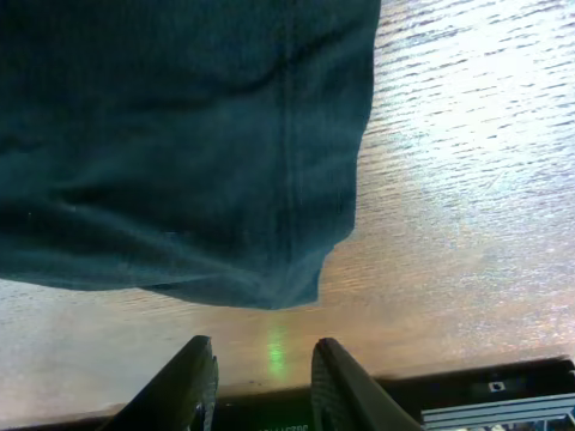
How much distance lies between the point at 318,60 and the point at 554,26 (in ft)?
0.19

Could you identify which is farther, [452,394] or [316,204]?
[452,394]

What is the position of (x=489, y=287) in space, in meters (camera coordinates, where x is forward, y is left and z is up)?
(0.189, -0.095, -0.034)

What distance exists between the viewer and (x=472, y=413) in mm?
269

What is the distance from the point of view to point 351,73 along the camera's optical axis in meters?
0.10

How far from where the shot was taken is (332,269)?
0.557 ft

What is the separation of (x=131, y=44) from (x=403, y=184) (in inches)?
3.69

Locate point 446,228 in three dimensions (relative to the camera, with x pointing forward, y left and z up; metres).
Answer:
(0.154, -0.061, -0.005)

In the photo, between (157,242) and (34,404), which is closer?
(157,242)

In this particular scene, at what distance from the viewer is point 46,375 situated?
234mm

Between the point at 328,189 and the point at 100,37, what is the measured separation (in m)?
0.08

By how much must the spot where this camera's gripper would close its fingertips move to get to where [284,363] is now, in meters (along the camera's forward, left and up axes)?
(0.145, -0.004, -0.057)

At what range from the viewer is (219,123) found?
10.6cm

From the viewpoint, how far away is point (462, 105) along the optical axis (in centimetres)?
11.4

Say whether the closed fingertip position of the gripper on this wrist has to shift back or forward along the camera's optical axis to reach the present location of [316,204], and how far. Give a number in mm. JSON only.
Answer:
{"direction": "forward", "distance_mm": 36}

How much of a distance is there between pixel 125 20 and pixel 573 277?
0.21 meters

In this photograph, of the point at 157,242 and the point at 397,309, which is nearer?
the point at 157,242

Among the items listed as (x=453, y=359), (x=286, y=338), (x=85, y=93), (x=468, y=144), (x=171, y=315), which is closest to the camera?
(x=85, y=93)

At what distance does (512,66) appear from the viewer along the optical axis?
0.348ft

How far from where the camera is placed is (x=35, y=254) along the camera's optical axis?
0.13m

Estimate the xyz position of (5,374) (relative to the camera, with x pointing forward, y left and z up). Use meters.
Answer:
(0.229, 0.175, -0.099)

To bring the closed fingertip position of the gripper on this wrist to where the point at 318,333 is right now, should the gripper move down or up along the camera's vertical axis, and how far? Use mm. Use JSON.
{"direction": "down", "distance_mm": 29}

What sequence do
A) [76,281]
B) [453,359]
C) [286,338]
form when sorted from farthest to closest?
[453,359]
[286,338]
[76,281]

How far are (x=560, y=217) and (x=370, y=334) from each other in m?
0.11

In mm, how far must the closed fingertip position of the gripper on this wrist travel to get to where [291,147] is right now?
58

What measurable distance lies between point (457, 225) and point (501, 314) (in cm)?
8.7

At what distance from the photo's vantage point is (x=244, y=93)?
3.93 inches
